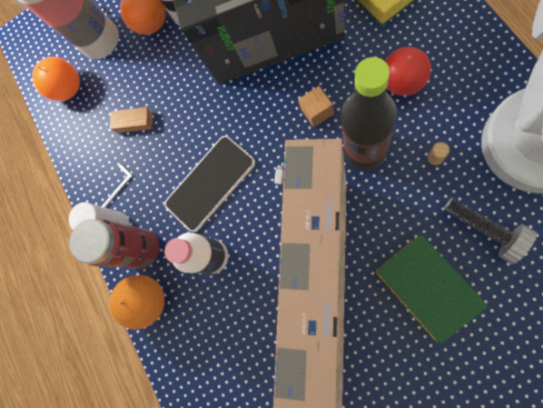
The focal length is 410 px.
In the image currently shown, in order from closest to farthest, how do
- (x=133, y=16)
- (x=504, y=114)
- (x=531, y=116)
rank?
(x=531, y=116)
(x=504, y=114)
(x=133, y=16)

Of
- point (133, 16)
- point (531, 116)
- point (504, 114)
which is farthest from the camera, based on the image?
point (133, 16)

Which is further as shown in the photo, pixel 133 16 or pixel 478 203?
pixel 133 16

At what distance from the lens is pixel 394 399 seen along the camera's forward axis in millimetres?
526

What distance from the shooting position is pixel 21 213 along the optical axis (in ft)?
5.138

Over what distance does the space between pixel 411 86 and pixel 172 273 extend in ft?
1.419

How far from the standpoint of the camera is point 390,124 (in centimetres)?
44.6

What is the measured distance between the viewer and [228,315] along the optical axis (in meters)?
0.588

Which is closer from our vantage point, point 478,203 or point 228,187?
point 478,203

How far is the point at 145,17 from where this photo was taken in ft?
2.124

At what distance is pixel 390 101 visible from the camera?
0.434 m

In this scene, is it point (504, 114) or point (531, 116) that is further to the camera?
point (504, 114)

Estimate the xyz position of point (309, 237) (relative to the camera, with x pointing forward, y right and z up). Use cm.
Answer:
(38.4, 3.5, -3.2)

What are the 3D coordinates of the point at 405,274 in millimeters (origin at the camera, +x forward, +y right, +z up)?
(512, 167, -88)

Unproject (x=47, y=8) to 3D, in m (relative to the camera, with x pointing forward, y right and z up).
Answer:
(0.582, -0.321, 0.280)

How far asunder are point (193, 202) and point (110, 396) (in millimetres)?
1075

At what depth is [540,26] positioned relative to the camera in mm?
447

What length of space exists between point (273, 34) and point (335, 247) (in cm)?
34.2

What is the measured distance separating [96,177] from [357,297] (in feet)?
1.491

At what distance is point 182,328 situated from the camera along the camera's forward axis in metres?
0.598

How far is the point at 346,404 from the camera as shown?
0.536 meters

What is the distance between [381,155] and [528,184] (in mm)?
180

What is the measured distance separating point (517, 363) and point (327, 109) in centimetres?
40.5
